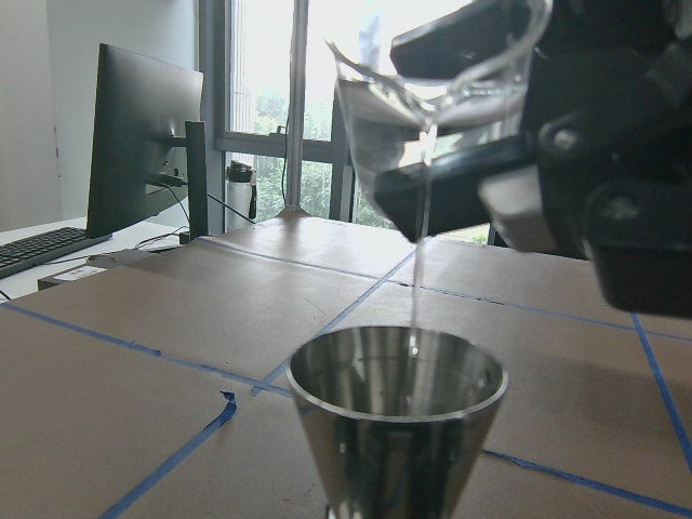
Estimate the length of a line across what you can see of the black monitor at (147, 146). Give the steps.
True size ≈ 31.5 cm
Endpoints: (147, 57), (147, 217)
Apparent size = 217 − 57 = 160 px
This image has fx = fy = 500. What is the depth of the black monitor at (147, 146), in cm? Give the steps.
Distance from the camera = focal length × true size / apparent size = 500 × 31.5 / 160 = 98.4 cm
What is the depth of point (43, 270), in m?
1.085
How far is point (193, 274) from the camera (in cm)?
83.2
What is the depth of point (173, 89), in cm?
105.4
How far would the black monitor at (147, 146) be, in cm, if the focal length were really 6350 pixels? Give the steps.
Distance from the camera = focal length × true size / apparent size = 6350 × 31.5 / 160 = 1250.2 cm
